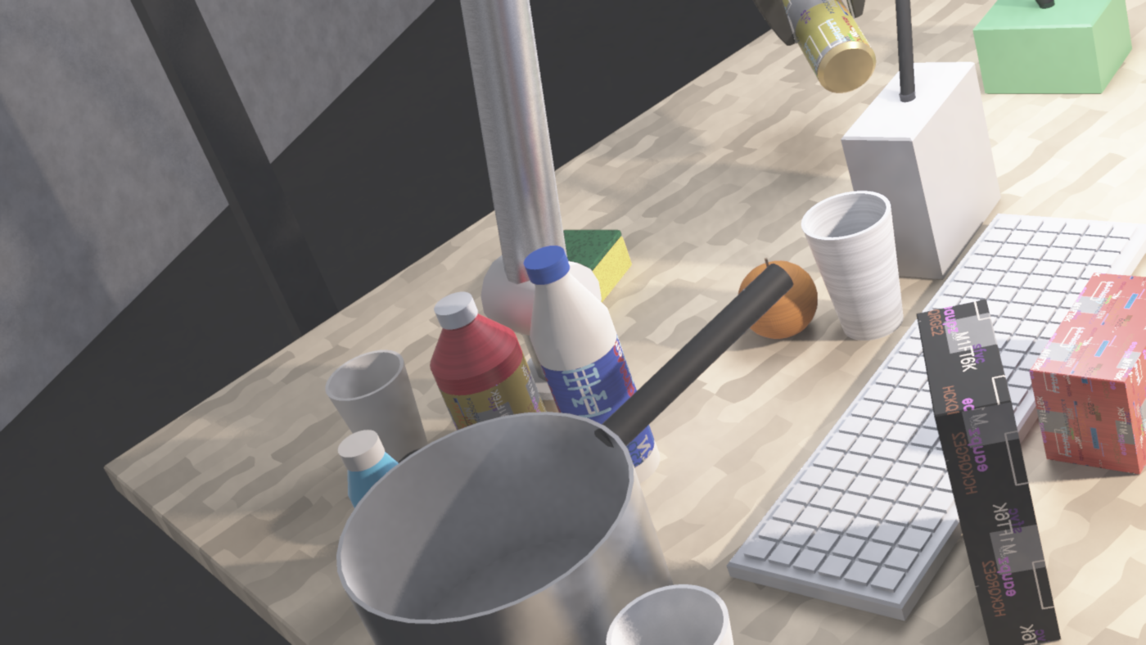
How far is the bottle at pixel [581, 350] located from the box at pixel [1096, 378] (mm)? A rough figure will do. -> Approximately 343 mm.
What's the camera's distance to the bottle at pixel [581, 350] (mm)? A rough figure will do. -> Approximately 1123 mm.
Distance of the point at [1142, 427] from camera < 2000 mm? True or false? -> True.
Estimate the extra distance from the camera to the pot at pixel [525, 517] compared with the point at [593, 607]. (Unit: mm) A rough figure will do. -> Approximately 181 mm.
